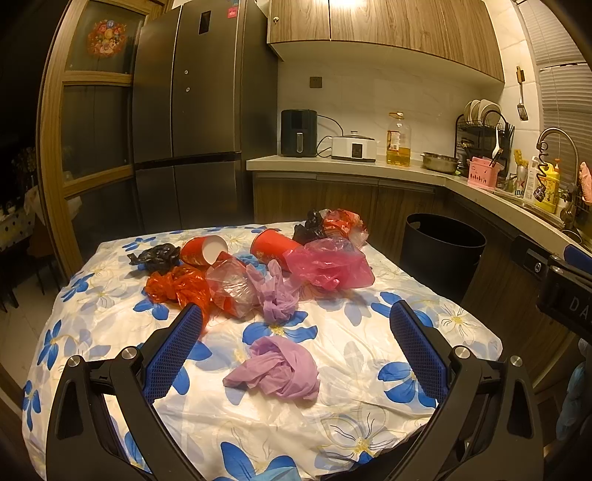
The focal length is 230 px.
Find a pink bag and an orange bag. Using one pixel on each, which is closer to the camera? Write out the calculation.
Pink bag: at (332, 264), depth ≈ 33.5 cm
Orange bag: at (184, 284), depth ≈ 29.5 cm
Compare the depths: 29.5 < 33.5
Closer to the camera: orange bag
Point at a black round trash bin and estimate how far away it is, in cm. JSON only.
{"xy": [440, 252], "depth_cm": 40.8}
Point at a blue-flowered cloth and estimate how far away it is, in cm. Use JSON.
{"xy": [237, 434], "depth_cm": 15.5}
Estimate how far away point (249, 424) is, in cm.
16.7
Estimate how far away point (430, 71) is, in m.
1.034
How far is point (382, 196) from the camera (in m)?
1.014
